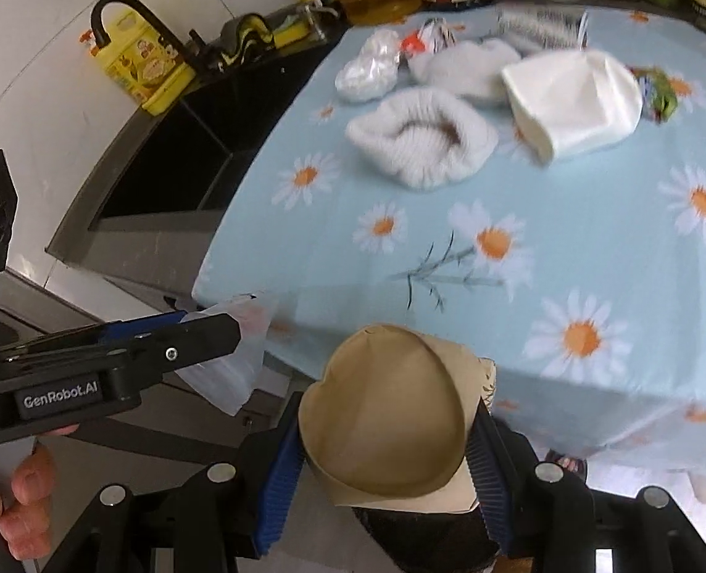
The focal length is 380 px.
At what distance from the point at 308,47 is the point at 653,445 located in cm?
64.6

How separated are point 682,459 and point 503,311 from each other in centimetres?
33.7

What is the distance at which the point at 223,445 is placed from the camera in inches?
39.98

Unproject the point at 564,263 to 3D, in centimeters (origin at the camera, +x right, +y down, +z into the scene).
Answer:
(11.6, -1.4, 18.5)

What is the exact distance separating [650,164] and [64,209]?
2.773ft

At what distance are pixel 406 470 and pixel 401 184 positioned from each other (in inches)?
8.22

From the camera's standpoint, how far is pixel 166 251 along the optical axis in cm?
36.8

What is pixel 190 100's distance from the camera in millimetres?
651

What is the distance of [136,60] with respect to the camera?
55.2cm

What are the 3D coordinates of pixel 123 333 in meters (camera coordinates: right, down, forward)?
(-0.127, 0.024, 0.180)

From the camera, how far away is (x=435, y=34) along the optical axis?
29.2cm

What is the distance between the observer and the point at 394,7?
401mm

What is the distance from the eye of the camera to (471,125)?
0.683ft

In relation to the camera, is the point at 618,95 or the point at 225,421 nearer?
the point at 618,95

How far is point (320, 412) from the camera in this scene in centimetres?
10.4

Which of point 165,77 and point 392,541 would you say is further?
point 165,77

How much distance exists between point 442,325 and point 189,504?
16.4 cm

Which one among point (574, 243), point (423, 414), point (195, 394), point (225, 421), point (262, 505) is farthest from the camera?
point (225, 421)

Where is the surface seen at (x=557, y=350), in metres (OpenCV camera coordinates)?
(0.102, 0.031, 0.168)

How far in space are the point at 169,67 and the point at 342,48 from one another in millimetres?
435

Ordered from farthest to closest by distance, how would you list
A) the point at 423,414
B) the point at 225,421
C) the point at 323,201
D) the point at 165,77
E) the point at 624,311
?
1. the point at 225,421
2. the point at 165,77
3. the point at 323,201
4. the point at 624,311
5. the point at 423,414

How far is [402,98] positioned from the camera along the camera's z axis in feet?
0.696

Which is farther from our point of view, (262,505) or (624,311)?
(624,311)
